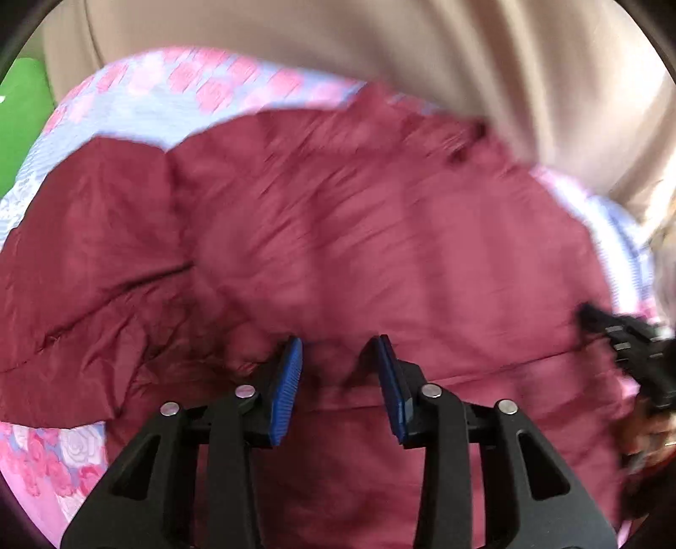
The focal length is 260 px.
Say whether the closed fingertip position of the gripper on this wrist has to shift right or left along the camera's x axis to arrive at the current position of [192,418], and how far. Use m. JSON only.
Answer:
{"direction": "left", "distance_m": 0.048}

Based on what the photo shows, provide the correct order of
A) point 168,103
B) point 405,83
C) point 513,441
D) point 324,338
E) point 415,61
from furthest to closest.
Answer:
point 405,83 → point 415,61 → point 168,103 → point 324,338 → point 513,441

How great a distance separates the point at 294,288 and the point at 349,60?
9.18 inches

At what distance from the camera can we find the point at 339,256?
133 mm

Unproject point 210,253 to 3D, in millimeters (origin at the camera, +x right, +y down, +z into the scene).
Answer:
(-71, -12, 133)

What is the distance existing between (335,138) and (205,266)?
12.7 cm

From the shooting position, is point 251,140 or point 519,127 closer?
point 251,140

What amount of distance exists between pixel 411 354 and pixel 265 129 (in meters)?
0.18

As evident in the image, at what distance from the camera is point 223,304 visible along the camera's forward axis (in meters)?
0.13

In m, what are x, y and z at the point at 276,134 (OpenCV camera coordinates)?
(-0.045, -0.103, 0.168)

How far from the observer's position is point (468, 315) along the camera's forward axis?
5.17 inches

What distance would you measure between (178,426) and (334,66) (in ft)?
0.98

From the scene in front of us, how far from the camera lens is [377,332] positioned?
12.6cm

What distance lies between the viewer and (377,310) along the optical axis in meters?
0.13

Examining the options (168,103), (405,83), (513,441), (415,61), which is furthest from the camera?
(405,83)

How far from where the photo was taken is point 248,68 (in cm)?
17.7

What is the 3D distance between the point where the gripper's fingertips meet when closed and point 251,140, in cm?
14.8

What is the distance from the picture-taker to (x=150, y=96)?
0.14m

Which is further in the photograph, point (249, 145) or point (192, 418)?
point (249, 145)

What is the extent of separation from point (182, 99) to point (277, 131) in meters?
0.10

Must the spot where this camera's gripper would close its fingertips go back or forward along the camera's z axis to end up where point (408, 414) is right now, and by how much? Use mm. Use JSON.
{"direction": "back", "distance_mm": 60}

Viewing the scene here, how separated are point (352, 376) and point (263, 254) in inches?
3.08

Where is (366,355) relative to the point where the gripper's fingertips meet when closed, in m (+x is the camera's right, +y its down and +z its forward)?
(0.015, 0.006, -0.006)

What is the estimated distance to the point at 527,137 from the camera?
0.26 m

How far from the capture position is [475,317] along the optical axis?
132 mm

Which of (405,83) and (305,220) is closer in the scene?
(305,220)

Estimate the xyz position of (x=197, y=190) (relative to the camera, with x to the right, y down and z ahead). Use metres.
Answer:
(-0.091, -0.054, 0.145)
